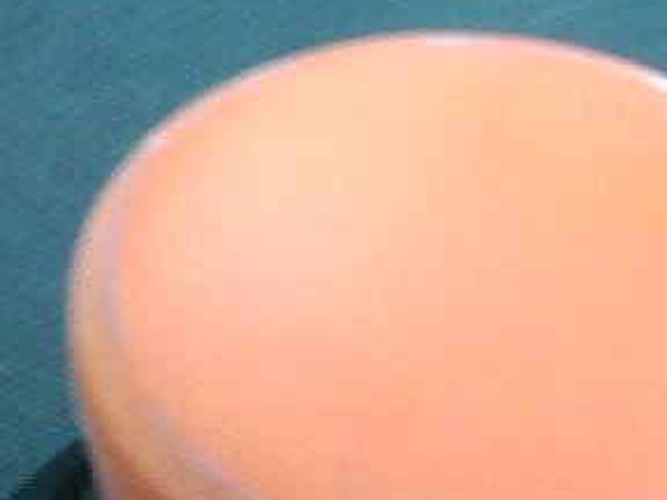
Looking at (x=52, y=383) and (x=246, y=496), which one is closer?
(x=246, y=496)

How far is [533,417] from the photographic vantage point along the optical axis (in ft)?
0.212

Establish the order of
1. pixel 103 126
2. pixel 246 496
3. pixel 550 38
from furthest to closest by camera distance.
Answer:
pixel 550 38
pixel 103 126
pixel 246 496

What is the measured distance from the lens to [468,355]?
68mm

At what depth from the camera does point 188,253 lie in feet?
0.243

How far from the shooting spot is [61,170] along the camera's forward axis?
0.979ft

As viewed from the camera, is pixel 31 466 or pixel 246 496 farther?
pixel 31 466

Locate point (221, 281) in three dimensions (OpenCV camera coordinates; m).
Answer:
(-0.007, 0.002, 0.072)

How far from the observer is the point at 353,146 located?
0.082m

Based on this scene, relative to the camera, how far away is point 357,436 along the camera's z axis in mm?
64

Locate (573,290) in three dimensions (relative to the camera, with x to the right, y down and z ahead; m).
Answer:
(0.015, 0.003, 0.072)

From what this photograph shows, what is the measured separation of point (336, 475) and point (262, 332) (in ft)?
0.037

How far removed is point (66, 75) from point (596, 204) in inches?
10.46

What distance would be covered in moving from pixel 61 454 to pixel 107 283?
36mm

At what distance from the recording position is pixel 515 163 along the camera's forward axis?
81 mm

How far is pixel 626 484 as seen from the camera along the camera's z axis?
0.201ft

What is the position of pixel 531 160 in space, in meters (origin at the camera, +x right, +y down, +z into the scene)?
(0.014, -0.006, 0.081)

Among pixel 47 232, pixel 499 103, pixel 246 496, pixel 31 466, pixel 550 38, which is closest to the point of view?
pixel 246 496

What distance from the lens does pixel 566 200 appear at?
3.07 inches

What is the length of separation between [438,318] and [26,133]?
0.835ft

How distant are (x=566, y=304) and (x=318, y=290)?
1.6 centimetres

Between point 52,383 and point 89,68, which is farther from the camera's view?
point 89,68
